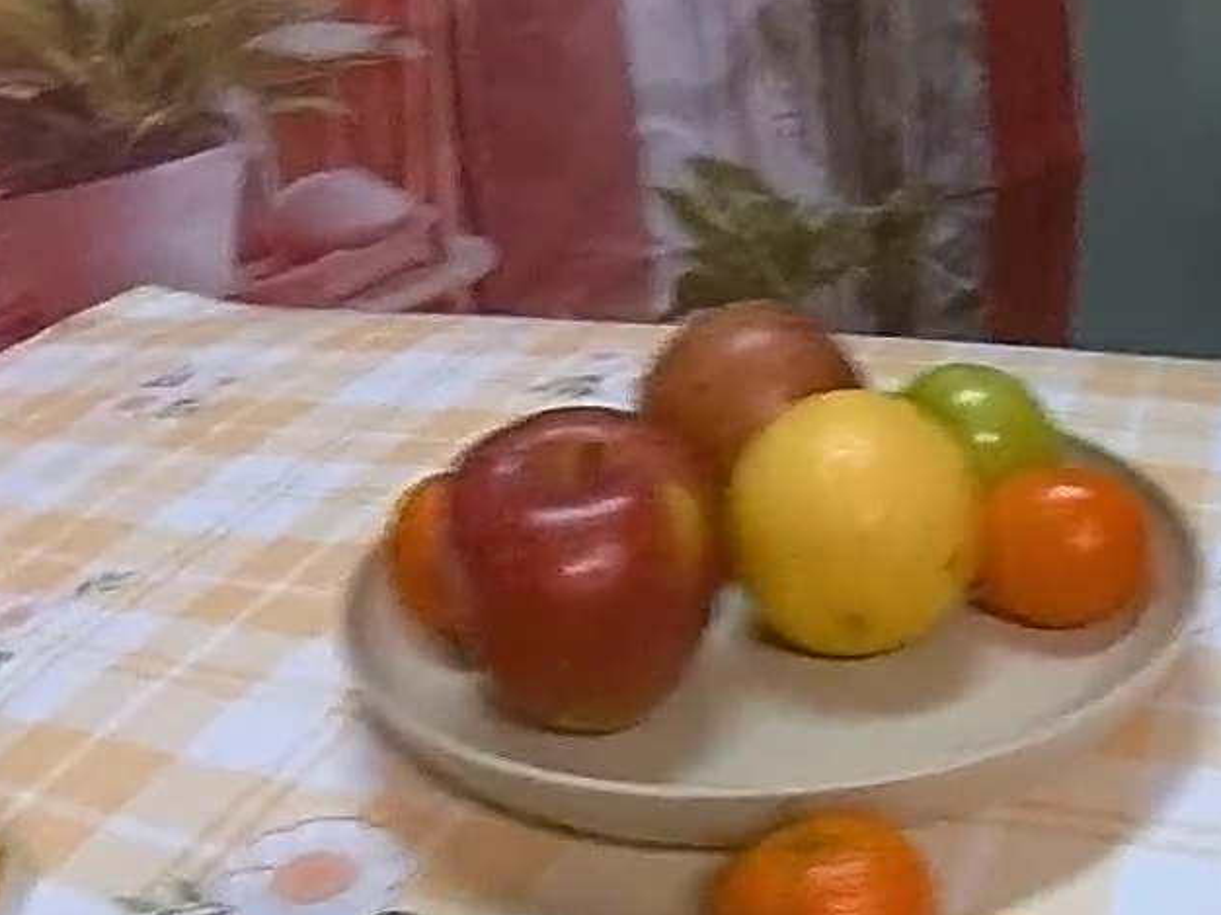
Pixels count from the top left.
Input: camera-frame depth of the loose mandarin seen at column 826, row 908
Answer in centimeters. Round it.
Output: 23
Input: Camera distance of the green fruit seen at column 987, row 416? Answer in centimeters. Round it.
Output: 34
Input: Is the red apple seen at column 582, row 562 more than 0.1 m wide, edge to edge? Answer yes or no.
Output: No.
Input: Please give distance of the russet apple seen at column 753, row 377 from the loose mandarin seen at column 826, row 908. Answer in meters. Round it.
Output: 0.17
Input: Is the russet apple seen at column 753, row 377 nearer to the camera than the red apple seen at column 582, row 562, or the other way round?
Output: red apple
